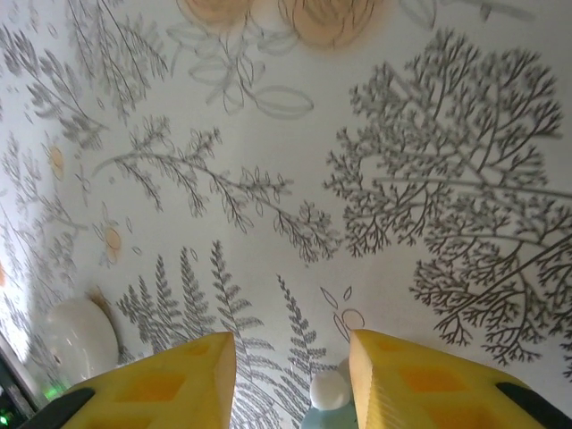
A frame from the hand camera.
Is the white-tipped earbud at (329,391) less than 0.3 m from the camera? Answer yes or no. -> Yes
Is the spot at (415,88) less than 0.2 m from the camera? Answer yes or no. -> Yes
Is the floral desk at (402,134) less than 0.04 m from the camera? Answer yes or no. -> No
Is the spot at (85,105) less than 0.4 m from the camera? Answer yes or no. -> Yes
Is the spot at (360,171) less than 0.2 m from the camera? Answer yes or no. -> Yes
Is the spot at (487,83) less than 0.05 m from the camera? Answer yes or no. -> No
